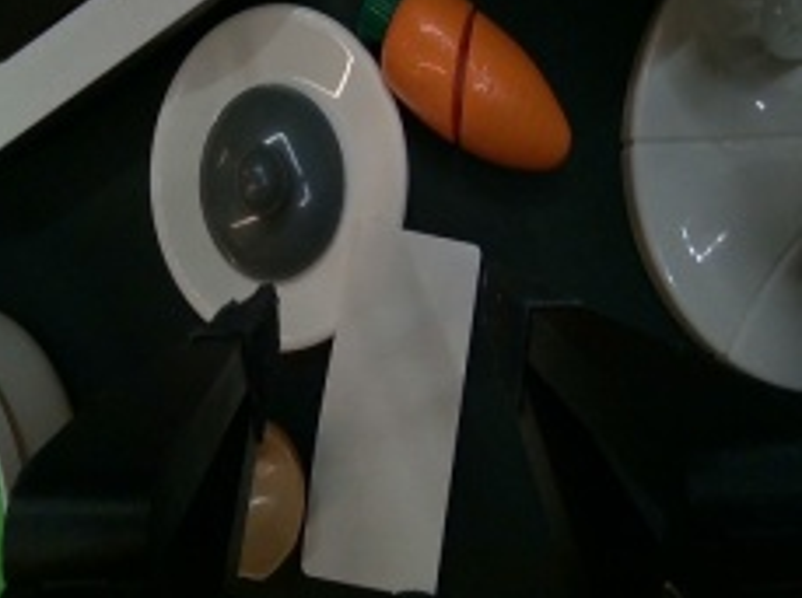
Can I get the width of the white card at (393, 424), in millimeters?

52

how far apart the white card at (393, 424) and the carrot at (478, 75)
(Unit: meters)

0.104

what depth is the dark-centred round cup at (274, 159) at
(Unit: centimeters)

20.6

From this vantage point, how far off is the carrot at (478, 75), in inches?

7.6

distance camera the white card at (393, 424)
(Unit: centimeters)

21.4

